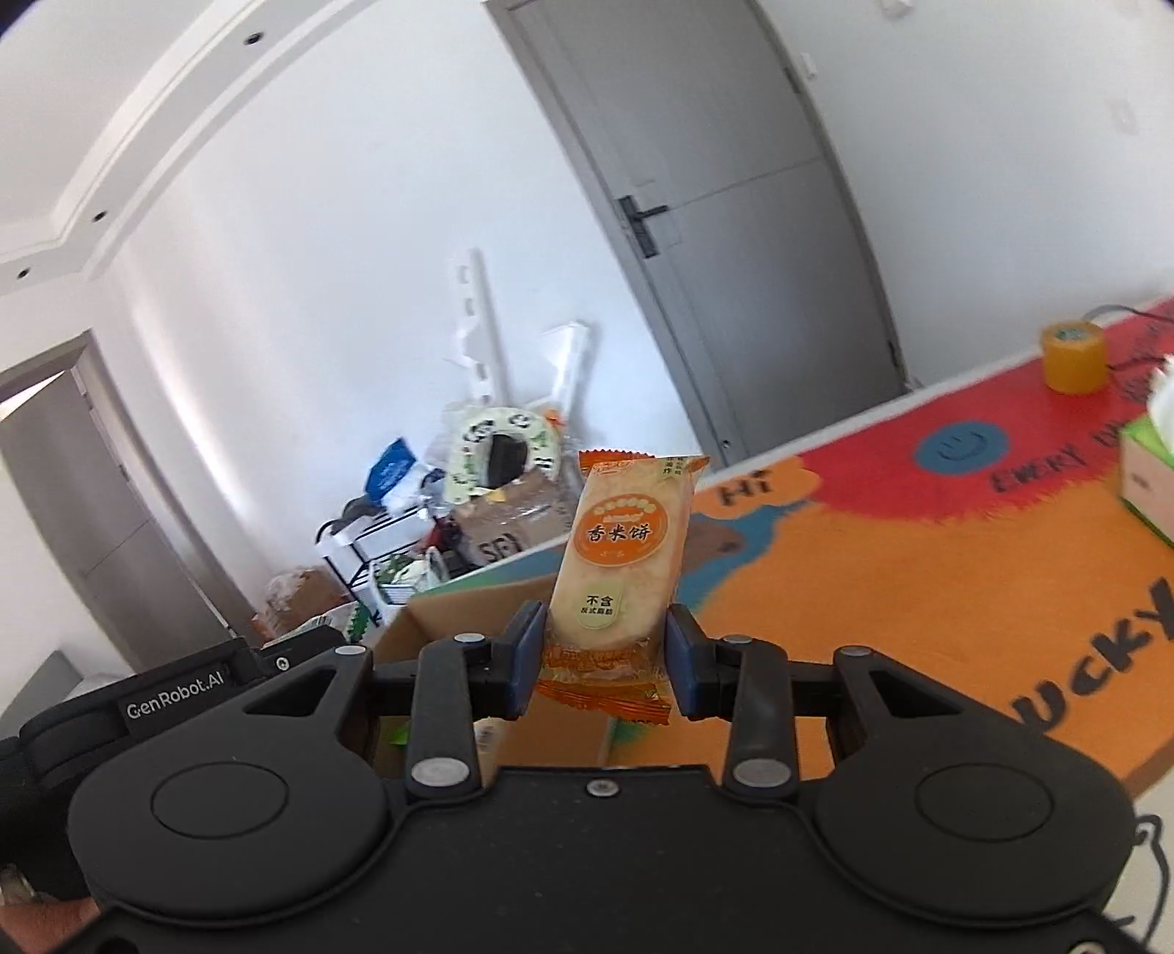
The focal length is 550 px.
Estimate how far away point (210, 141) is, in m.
1.511
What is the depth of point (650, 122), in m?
1.520
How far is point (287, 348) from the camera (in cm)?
191.1
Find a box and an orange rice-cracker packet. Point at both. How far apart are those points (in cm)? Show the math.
Box: at (556, 733), depth ≈ 26.2 cm
Orange rice-cracker packet: at (621, 561), depth ≈ 14.6 cm
Gap in the image plane ≈ 11.1 cm
Depth gap = 26.2 - 14.6 = 11.6 cm
Straight-line distance = √(gap in the image plane² + depth gap²) = √(11.1² + 11.6²) = 16.1 cm
